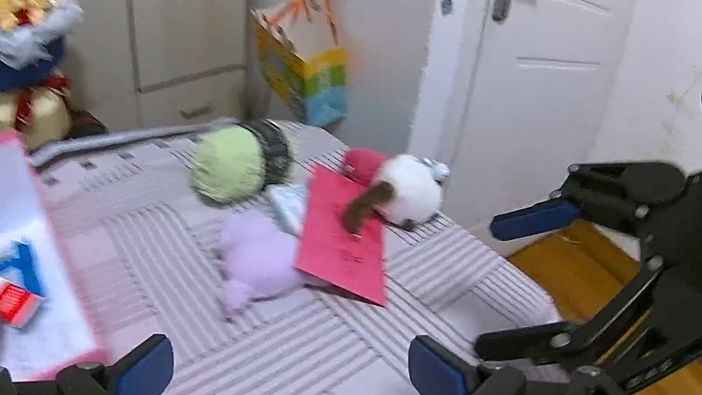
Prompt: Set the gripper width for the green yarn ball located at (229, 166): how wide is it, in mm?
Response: 111

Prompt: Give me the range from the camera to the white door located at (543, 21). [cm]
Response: 81.7

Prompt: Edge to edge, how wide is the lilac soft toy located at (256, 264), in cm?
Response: 6.7

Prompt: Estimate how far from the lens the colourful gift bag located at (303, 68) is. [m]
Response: 0.842

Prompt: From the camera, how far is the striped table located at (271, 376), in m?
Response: 0.316

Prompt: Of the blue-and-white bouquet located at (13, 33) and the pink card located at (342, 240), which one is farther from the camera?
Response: blue-and-white bouquet

